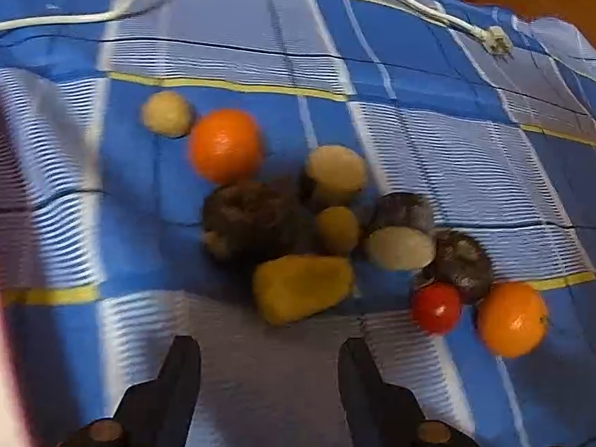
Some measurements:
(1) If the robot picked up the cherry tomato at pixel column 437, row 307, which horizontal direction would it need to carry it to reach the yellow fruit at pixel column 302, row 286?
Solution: left
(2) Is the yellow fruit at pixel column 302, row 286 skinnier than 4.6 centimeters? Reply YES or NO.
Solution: YES.
